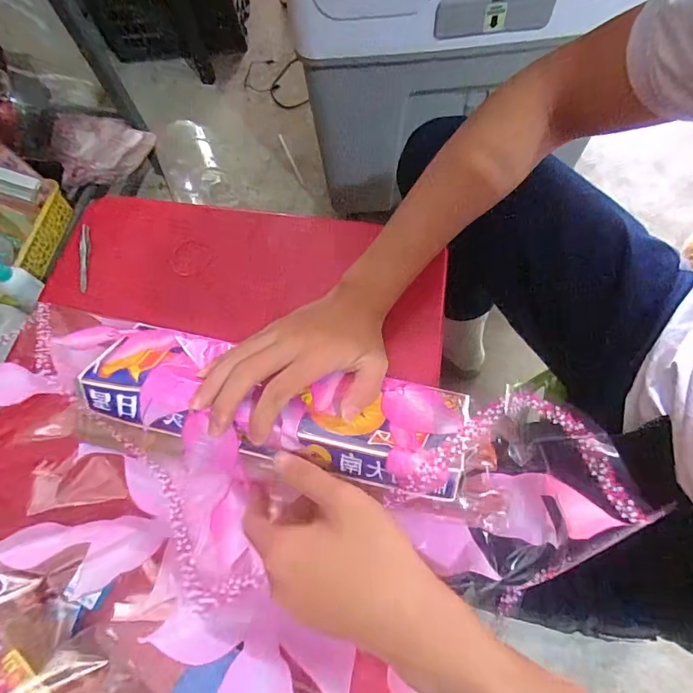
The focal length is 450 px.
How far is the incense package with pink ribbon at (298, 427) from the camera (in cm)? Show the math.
Edges: (79, 375), (461, 461)
Real span parallel to the image plane ≈ 31.8 cm
Span in pixels = √((461 - 79)² + (461 - 375)²) = 392 px
Distance from the camera = focal length × real span / span in pixels = 450 × 31.8 / 392 = 36.5 cm
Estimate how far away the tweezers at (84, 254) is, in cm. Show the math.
Edges: (84, 224), (84, 293)
Real span parallel to the image plane ≈ 7.7 cm
Span in pixels = 293 - 224 = 69 px
Distance from the camera = focal length × real span / span in pixels = 450 × 7.7 / 69 = 50.2 cm
